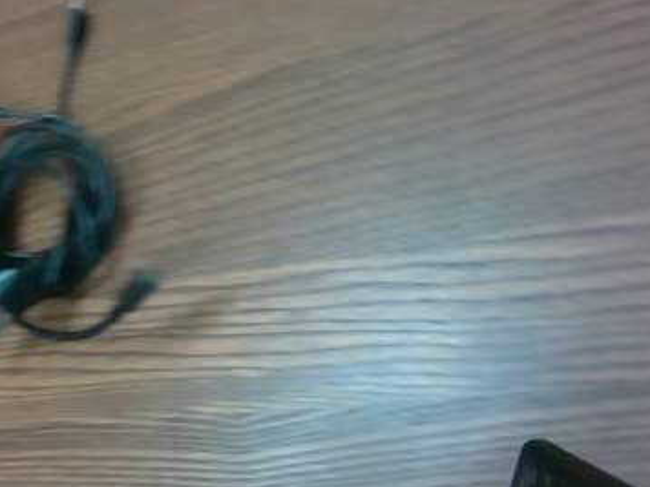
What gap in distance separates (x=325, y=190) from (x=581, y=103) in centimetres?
12.9

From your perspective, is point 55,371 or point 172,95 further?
point 172,95

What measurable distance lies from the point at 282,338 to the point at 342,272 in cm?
4.5

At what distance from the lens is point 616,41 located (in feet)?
1.037

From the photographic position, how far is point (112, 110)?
36.0cm

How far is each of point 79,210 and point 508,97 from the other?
0.769 feet

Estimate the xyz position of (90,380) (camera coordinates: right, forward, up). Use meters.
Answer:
(-0.129, 0.309, -0.076)

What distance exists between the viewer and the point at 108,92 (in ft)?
1.196

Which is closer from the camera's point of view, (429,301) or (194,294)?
(429,301)

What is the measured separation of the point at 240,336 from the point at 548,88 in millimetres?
197

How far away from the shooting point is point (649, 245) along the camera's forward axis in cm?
28.5

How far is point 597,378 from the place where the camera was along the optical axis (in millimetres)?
272

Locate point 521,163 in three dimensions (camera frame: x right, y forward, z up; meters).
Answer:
(0.093, 0.306, 0.039)

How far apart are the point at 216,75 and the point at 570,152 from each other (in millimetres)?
196

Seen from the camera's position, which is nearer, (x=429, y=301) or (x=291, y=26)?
(x=429, y=301)

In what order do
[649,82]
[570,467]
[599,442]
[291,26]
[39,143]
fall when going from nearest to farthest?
[570,467]
[599,442]
[649,82]
[39,143]
[291,26]

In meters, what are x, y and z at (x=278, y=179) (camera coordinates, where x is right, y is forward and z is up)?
(-0.027, 0.325, 0.035)

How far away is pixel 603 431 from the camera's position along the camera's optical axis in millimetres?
265

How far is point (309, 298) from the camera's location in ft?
0.993

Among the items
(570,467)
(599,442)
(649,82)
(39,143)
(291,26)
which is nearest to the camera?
(570,467)

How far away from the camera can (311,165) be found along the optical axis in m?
0.324

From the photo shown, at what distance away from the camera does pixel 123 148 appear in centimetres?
35.0

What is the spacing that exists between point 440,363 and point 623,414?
0.241 feet
